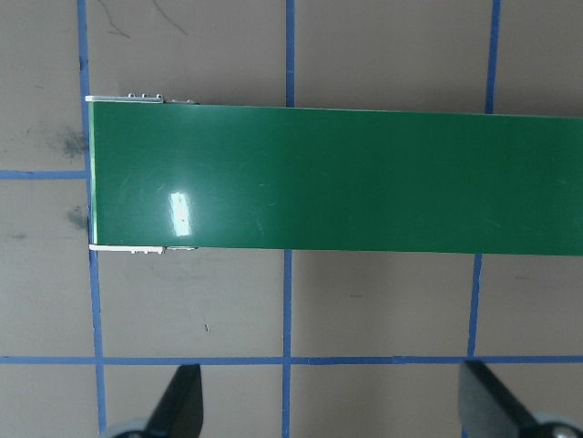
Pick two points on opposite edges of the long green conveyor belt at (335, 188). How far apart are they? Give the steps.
Actual size ~ 14.7 cm
Edge pixels: (334, 249), (337, 111)
Size in pixels = sqrt((337 - 334)**2 + (249 - 111)**2) = 138 px
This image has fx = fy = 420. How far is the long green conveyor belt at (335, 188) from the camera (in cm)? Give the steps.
Depth = focal length * actual size / size in pixels = 420 * 14.7 / 138 = 44.7 cm
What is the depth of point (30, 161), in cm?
50.5
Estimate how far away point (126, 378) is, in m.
0.54
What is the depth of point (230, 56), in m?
0.50
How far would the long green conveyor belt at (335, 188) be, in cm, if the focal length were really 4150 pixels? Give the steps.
Depth = focal length * actual size / size in pixels = 4150 * 14.7 / 138 = 442.1 cm
